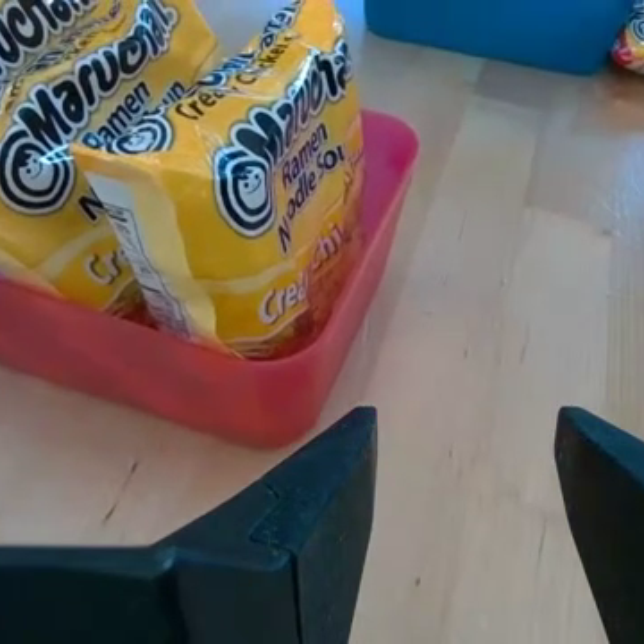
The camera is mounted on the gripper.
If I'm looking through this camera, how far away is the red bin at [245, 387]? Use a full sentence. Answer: The camera sees the red bin at [245, 387] at a depth of 16.5 centimeters.
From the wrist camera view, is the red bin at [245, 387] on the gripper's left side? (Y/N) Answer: Y
